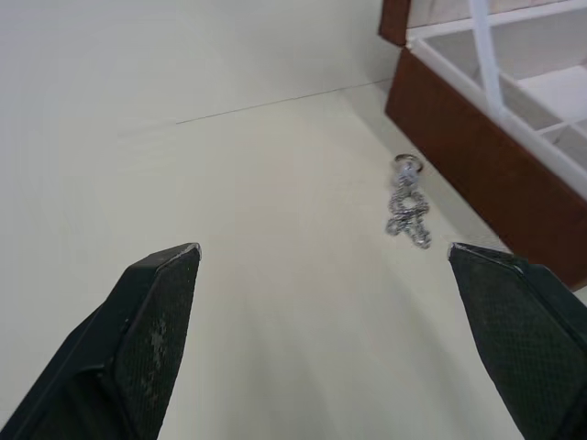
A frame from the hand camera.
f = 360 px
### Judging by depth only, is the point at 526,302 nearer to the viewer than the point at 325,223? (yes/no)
Yes

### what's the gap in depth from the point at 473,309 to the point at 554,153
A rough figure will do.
8 cm

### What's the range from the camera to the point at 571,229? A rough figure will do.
17 cm

